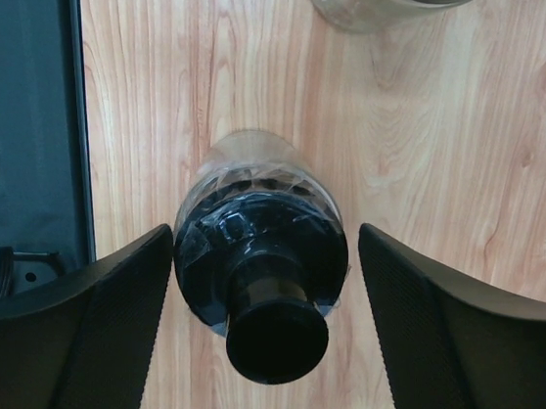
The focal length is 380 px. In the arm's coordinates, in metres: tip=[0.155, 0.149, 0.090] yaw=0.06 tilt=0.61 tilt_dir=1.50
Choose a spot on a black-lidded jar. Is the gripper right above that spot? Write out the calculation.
Black-lidded jar: at (260, 243)
Where the gripper would land: (265, 234)
Gap right in the image ≈ -0.004 m
Gap up in the image ≈ 0.012 m, after correcting for the viewing angle (in raw pixels, the point is below the landing spot)
Image right, in the arm's axes = (cos(yaw), sin(yaw)) = (cos(0.06), sin(0.06)) = (0.998, 0.060)
Image up, in the arm's axes = (-sin(yaw), cos(yaw)) = (-0.060, 0.998)
Move = gap right * image right + gap up * image up = -0.004 * (0.998, 0.060) + 0.012 * (-0.060, 0.998) = (-0.005, 0.012) m
New position = tip + move = (0.155, 0.149) + (-0.005, 0.012) = (0.150, 0.161) m
Distance to move = sqrt((-0.005)^2 + 0.012^2) = 0.013 m
Lined up (within 0.02 m)? 0.013 < 0.02, so yes
